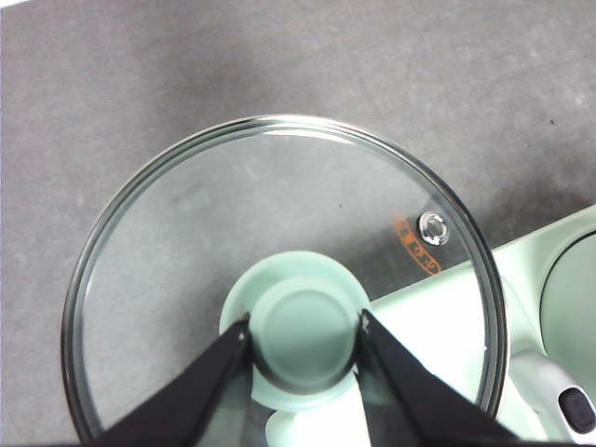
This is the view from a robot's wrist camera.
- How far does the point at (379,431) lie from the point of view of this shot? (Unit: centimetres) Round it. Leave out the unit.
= 10
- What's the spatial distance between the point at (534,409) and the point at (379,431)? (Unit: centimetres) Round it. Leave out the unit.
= 22
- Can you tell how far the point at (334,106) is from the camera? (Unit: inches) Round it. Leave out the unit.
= 16
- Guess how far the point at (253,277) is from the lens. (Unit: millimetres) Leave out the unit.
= 120
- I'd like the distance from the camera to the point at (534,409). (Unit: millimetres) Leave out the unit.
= 261
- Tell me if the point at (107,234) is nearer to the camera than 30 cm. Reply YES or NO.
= YES.
